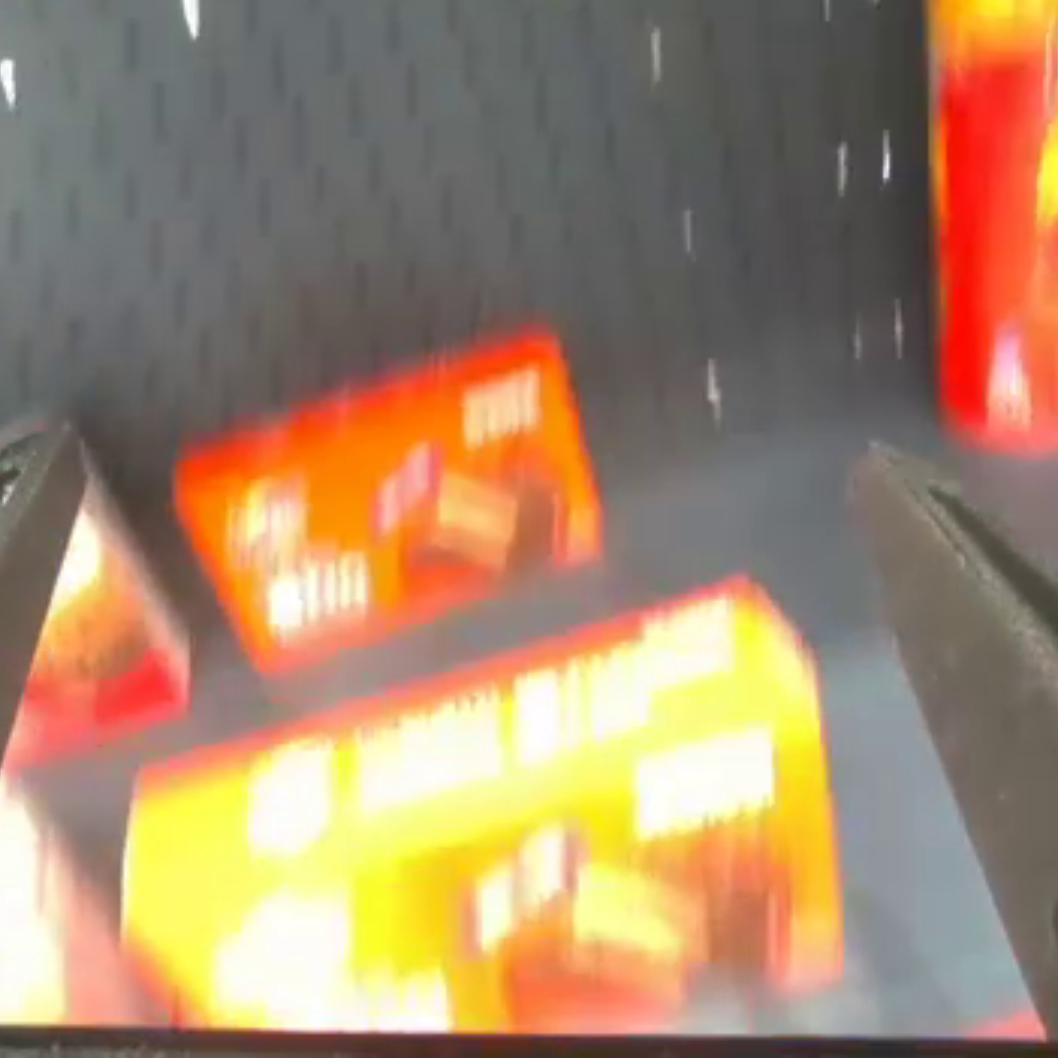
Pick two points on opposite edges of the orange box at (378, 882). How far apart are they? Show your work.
Actual span: about 17.8 cm
Edge pixels: (134, 945), (826, 769)
Span in the image = sqrt((826 - 134)^2 + (945 - 769)^2) = 714 px
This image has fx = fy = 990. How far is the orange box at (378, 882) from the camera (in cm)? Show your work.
Distance = focal length * actual span / span in the image = 990 * 17.8 / 714 = 24.7 cm
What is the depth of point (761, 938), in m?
0.268
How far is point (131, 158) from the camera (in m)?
0.388
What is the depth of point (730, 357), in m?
0.477
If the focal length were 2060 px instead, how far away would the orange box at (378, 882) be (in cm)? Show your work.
Distance = focal length * actual span / span in the image = 2060 * 17.8 / 714 = 51.4 cm
